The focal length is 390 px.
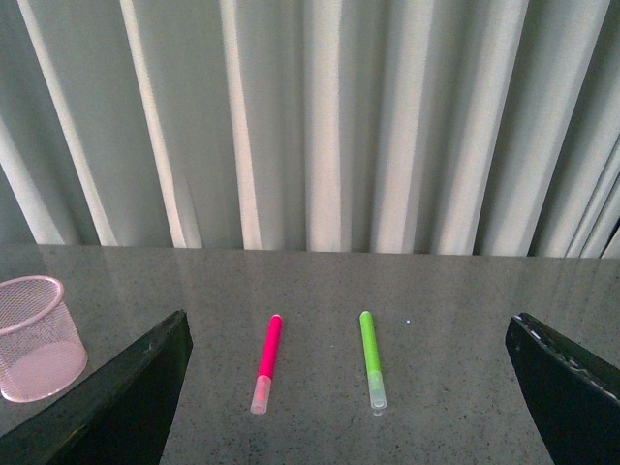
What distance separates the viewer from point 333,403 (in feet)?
1.285

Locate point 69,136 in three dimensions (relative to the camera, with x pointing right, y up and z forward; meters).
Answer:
(-0.352, 0.147, 0.557)

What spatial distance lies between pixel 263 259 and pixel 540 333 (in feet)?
1.863

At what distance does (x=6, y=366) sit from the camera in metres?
0.361

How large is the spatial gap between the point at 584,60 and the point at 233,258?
560 mm

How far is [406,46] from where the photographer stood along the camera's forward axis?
491mm

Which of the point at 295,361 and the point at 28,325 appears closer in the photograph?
the point at 28,325

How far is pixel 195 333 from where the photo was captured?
48.5 centimetres

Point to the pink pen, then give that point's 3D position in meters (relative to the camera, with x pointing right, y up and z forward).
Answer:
(266, 372), at (-0.047, -0.145, 0.413)

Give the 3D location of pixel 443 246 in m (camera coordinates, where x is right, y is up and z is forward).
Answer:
(0.225, -0.016, 0.653)

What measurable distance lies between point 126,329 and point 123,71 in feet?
1.205

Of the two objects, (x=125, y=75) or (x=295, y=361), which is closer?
(x=295, y=361)

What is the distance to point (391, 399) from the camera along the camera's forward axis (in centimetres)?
39.4

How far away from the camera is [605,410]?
0.227 ft

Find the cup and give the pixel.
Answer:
(34, 339)

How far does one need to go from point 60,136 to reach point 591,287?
849 millimetres

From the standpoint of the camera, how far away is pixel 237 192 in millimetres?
653

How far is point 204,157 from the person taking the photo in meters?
0.621

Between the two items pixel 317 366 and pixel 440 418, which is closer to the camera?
pixel 440 418
